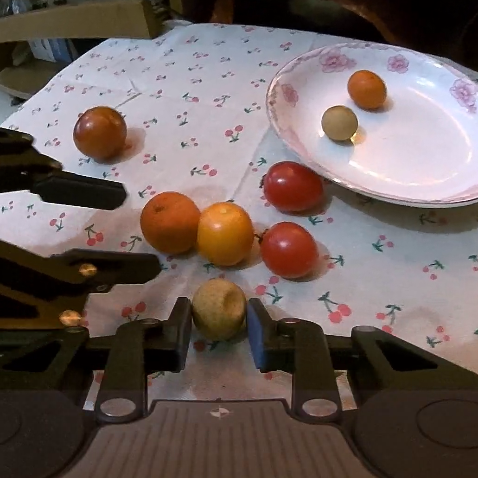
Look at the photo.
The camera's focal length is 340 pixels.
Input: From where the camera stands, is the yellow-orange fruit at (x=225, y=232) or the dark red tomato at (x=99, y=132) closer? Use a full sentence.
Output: Checking the yellow-orange fruit at (x=225, y=232) against the dark red tomato at (x=99, y=132), the one with less depth is the yellow-orange fruit.
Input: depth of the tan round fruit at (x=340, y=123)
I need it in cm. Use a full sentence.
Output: The tan round fruit at (x=340, y=123) sits 20.8 centimetres from the camera.
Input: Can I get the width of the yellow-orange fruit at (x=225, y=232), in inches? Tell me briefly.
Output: For the yellow-orange fruit at (x=225, y=232), the width is 1.2 inches.
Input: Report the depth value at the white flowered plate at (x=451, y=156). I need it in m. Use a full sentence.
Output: The white flowered plate at (x=451, y=156) sits 0.201 metres from the camera.
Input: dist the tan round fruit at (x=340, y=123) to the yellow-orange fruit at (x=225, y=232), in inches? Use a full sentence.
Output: The Euclidean distance from the tan round fruit at (x=340, y=123) to the yellow-orange fruit at (x=225, y=232) measures 4.3 inches.
